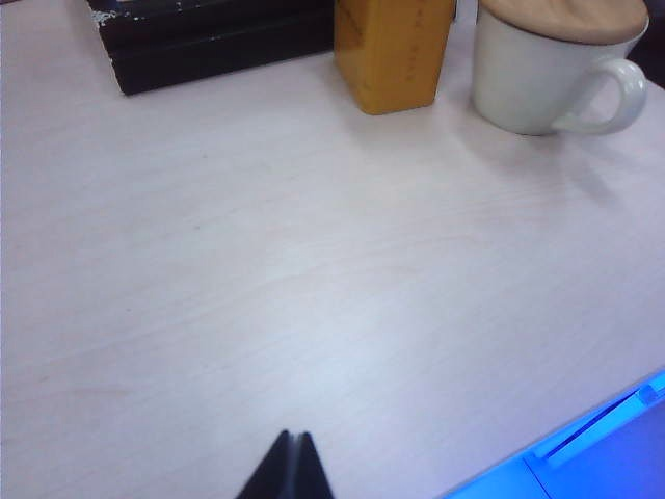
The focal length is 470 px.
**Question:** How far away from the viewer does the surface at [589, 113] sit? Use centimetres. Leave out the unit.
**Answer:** 33.5

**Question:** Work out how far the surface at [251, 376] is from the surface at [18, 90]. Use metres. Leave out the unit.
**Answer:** 0.291

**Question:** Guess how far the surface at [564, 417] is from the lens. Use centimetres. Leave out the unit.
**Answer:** 20.4

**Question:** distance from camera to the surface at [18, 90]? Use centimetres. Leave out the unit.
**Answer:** 34.4

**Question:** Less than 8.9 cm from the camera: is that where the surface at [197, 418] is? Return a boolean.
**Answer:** False

